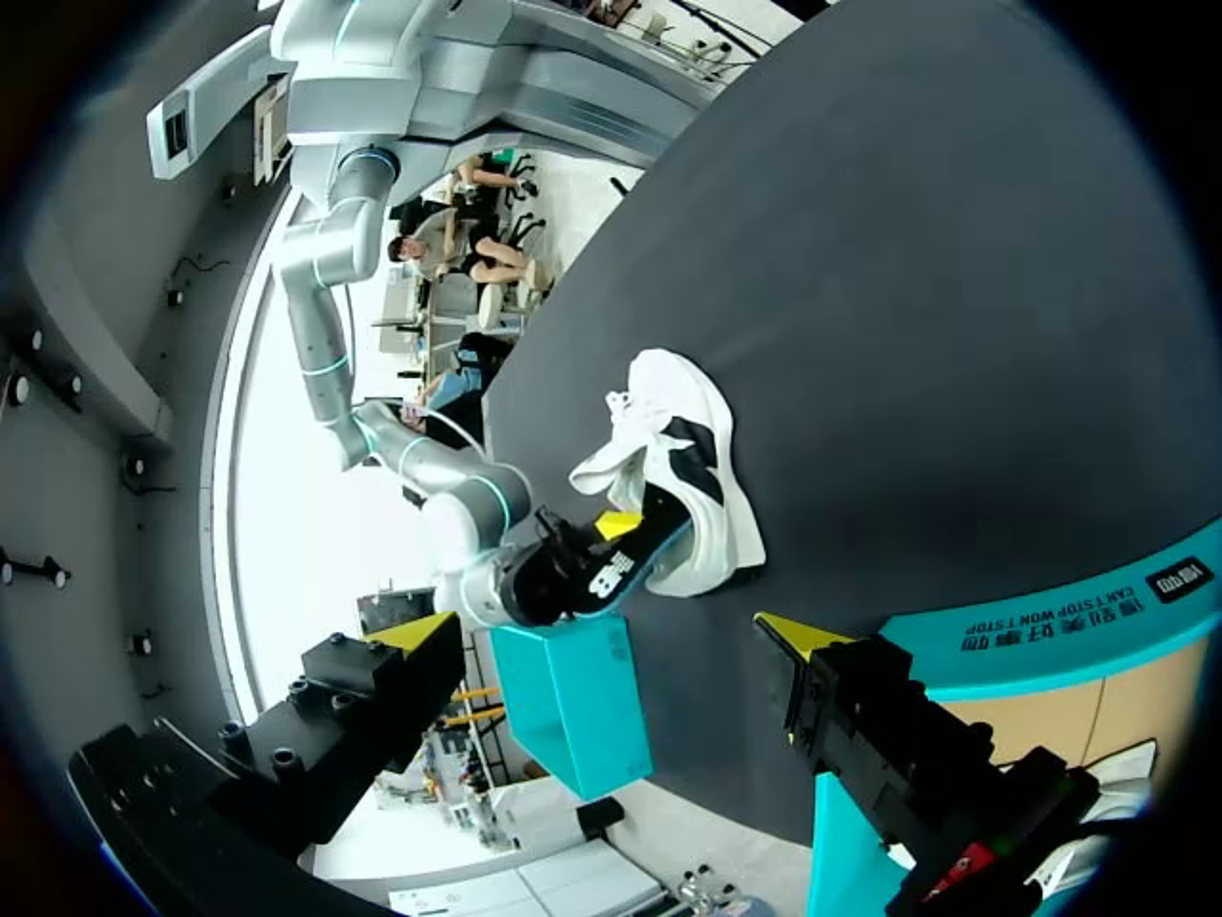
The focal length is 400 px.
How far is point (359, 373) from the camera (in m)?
3.024
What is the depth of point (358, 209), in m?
0.455
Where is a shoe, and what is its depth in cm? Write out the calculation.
Position in the image: (673, 425)
Edges: (613, 394), (740, 567)
Span in pixels = sqrt((740 - 613)^2 + (567 - 394)^2) = 215 px
Physical span: about 23.5 cm
Distance = focal length * physical span / span in pixels = 400 * 23.5 / 215 = 43.7 cm
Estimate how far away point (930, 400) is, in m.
0.239
